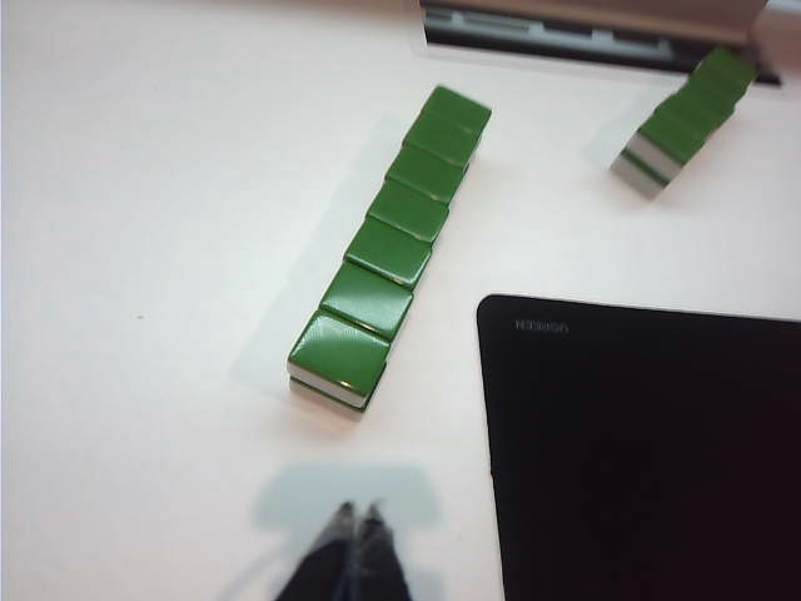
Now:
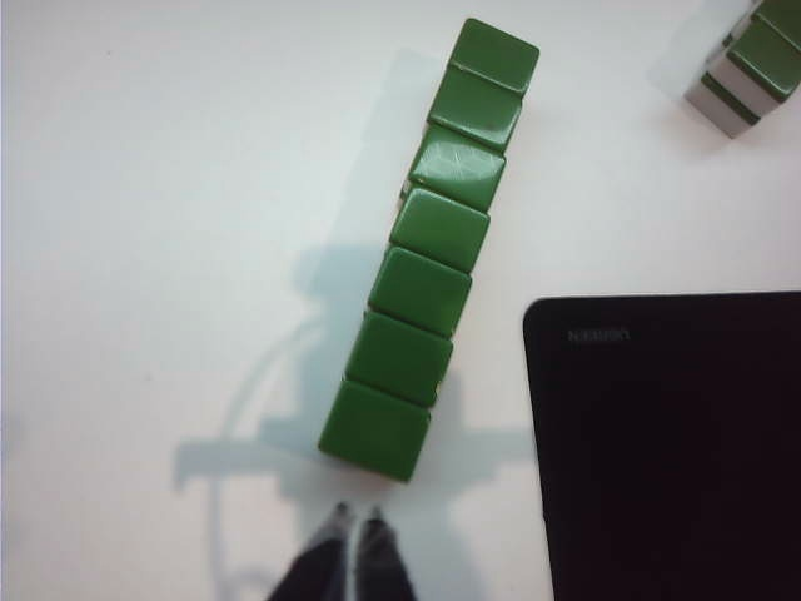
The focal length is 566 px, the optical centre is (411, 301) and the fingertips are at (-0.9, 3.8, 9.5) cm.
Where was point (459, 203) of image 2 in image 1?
[425, 196]
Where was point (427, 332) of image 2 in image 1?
[391, 282]
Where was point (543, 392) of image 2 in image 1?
[493, 367]
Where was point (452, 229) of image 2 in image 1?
[417, 212]
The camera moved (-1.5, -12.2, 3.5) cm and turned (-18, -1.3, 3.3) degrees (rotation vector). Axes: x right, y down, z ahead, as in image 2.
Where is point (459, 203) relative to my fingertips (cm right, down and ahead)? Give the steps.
Same point in image 1: (425, 196)
Lens distortion: small
Without the rotation = (425, 196) rotated by (18, 1.3, -3.3) degrees = (428, -8)
Disparity in y = -8 - 203 = -211 px
Pixels from centre = -8 - 301 = -309 px
Depth = (focal length · move down - pixels from centre · move ahead) / disparity = (566 · (-12.2) - (-309) · 3.5) / (-211) = (-6905.2 - (-1081.5)) / (-211) = -5823.7 / (-211) = 27.6 cm
Right of the camera = (x - centre x) · depth / focal length = (459 - 411) · 27.6 / 566 = 2.3 cm
Down from the camera = (y - centre y) · depth / focal length = (203 - 301) · 27.6 / 566 = -4.8 cm
Offset = (right, down, depth) - fingertips = (2.3, -4.8, 27.6) - (-0.9, 3.8, 9.5) = (3.2, -8.6, 18.1) cm
Between the fingers? no
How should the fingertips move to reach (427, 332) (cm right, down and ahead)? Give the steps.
Same point in image 1: (391, 282)
Lens distortion: small
Without the rotation = (391, 282) rotated by (18, 1.3, -3.3) degrees = (397, 97)
Disparity in y = 97 - 332 = -235 px
Pixels from centre = 97 - 301 = -204 px
Depth = (focal length · move down - pixels from centre · move ahead) / disparity = (566 · (-12.2) - (-204) · 3.5) / (-235) = (-6905.2 - (-714)) / (-235) = -6191.2 / (-235) = 26.3 cm
Right of the camera = (x - centre x) · depth / focal length = (427 - 411) · 26.3 / 566 = 0.7 cm
Down from the camera = (y - centre y) · depth / focal length = (332 - 301) · 26.3 / 566 = 1.4 cm
Offset = (right, down, depth) - fingertips = (0.7, 1.4, 26.3) - (-0.9, 3.8, 9.5) = (1.6, -2.4, 16.8) cm
Between the fingers? no
